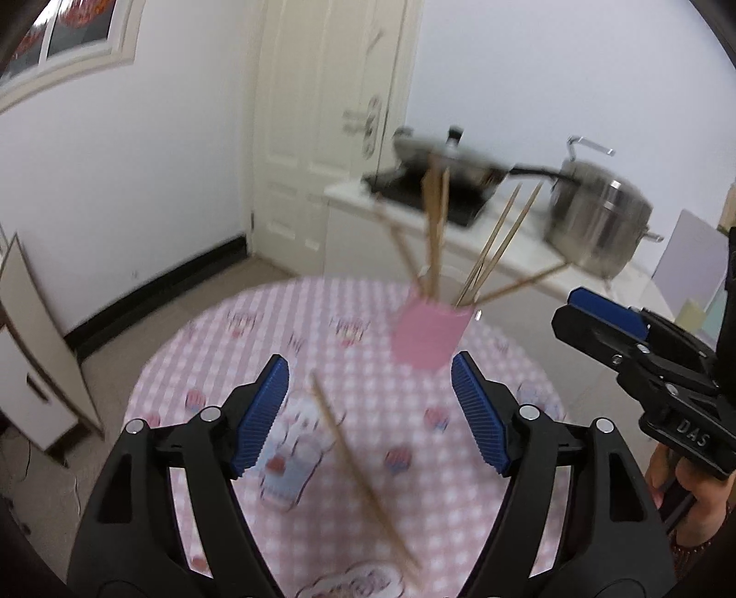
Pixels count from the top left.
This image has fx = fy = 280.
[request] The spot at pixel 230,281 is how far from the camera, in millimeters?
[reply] 1520
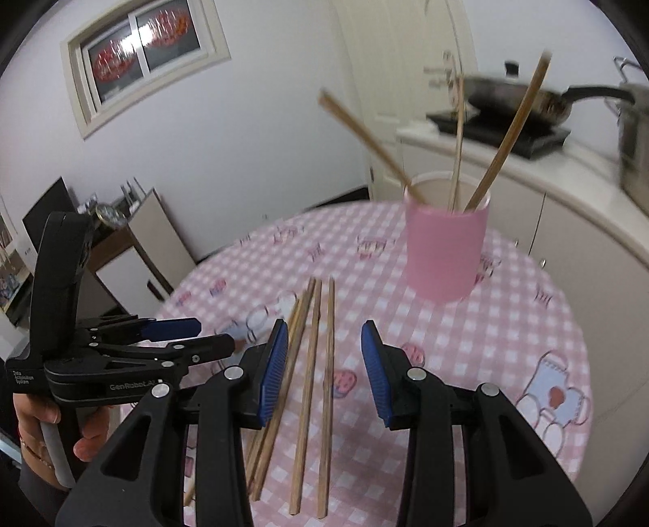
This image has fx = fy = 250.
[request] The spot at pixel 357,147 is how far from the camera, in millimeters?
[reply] 1622
